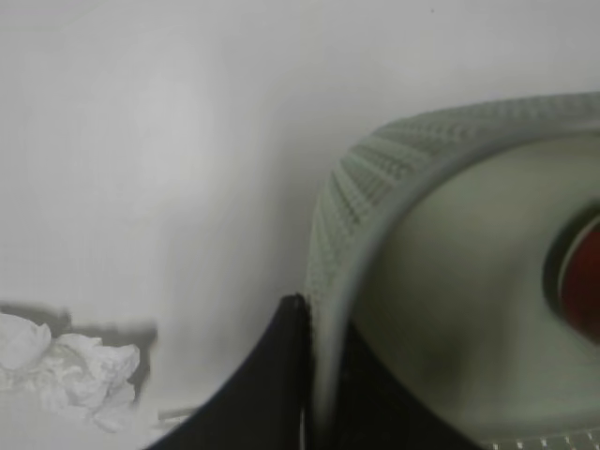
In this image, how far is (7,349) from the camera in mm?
202

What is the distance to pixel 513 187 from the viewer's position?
0.164 m

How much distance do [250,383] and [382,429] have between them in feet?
0.080

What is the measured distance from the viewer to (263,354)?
0.290 feet

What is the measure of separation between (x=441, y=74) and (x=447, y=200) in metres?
0.090

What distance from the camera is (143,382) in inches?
8.95

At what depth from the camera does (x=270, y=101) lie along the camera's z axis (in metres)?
0.216

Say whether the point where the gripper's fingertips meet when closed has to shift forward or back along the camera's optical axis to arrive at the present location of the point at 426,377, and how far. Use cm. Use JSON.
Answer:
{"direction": "forward", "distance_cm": 5.5}

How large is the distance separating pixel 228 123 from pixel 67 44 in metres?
0.075

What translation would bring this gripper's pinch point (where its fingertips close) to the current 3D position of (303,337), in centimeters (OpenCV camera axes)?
(-0.2, -0.6, -2.1)

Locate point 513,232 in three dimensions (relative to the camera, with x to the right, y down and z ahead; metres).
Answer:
(0.077, 0.008, 0.170)

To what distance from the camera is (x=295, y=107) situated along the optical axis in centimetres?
21.8

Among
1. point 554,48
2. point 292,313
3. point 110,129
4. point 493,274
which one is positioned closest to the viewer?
point 292,313

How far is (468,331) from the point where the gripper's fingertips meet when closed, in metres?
0.084

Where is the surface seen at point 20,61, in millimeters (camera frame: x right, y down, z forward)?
(-121, -64, 198)

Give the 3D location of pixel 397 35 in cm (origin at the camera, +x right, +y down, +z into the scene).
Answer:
(4.5, -8.4, 21.9)

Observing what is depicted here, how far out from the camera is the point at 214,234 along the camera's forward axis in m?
0.222

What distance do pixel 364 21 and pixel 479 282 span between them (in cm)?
12.9

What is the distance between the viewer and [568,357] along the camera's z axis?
0.183 metres

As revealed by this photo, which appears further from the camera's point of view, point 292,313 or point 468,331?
point 468,331

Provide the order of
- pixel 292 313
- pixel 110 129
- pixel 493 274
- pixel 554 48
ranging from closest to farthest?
pixel 292 313 → pixel 493 274 → pixel 110 129 → pixel 554 48

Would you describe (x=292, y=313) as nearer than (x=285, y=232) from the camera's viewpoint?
Yes

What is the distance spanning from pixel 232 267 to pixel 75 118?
0.098 m

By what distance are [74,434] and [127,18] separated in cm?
19.7

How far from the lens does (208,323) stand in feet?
0.748

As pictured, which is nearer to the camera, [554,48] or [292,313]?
[292,313]

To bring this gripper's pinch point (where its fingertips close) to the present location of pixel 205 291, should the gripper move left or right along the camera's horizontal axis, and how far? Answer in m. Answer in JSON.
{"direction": "left", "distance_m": 0.050}
